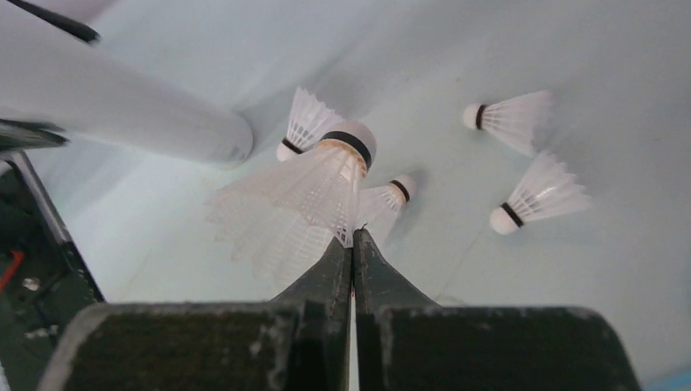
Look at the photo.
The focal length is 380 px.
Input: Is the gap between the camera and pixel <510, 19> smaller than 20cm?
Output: no
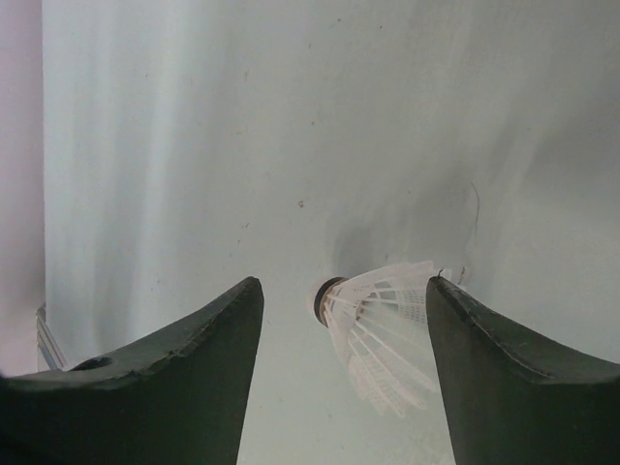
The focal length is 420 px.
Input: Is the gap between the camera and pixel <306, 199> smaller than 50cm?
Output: yes
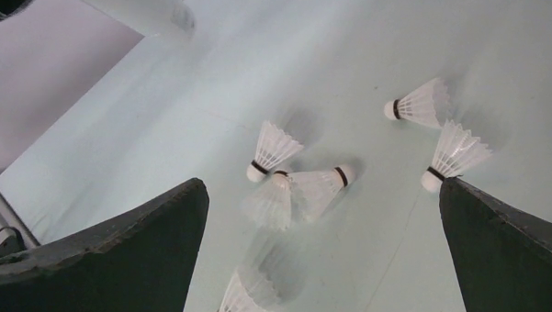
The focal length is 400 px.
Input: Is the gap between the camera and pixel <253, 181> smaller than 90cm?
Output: yes
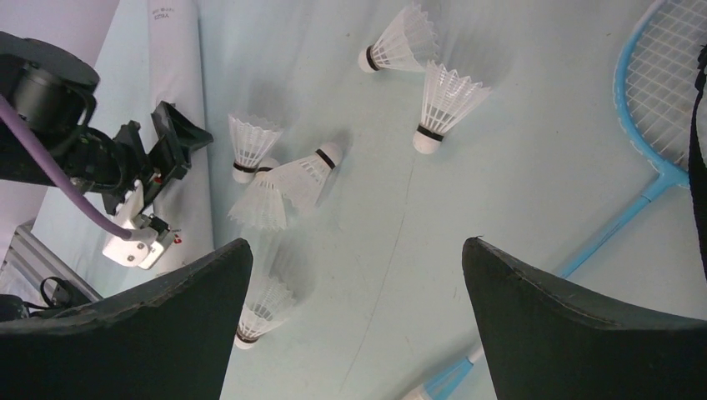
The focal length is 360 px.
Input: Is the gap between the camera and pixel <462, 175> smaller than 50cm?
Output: yes
